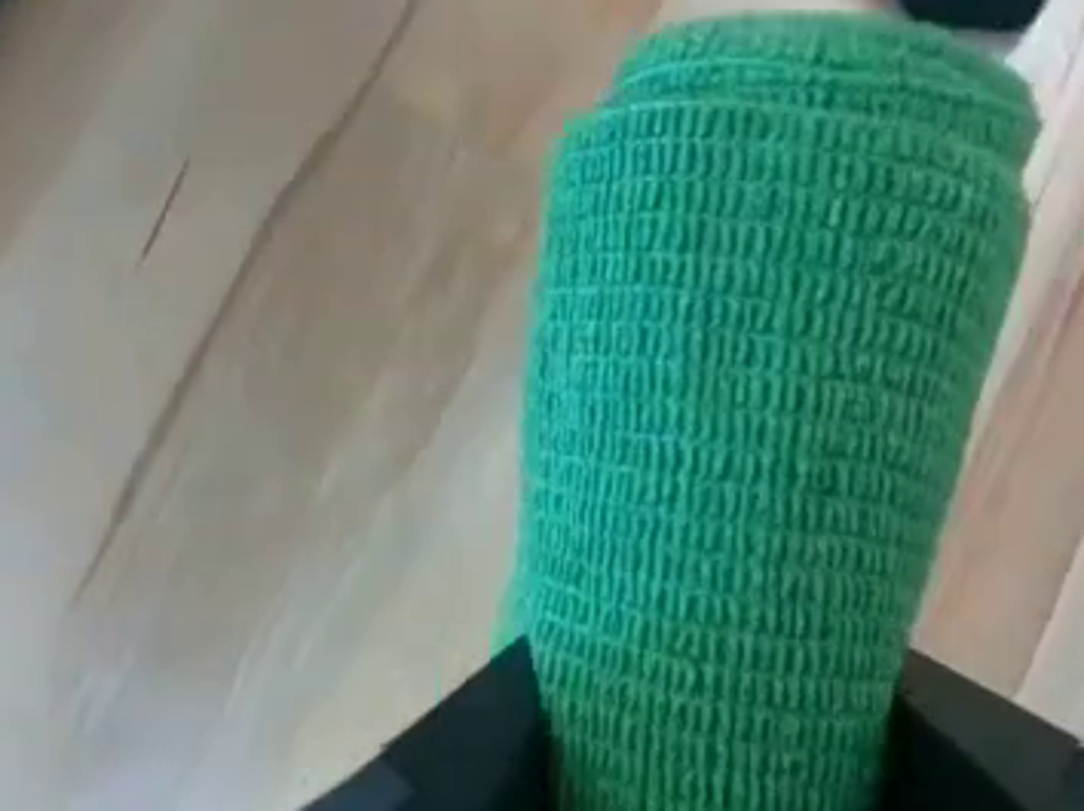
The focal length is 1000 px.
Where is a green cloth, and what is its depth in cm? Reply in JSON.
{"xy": [788, 212], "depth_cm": 7.7}
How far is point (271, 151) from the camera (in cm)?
19.6
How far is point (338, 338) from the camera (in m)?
0.20
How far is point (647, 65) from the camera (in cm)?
8.2
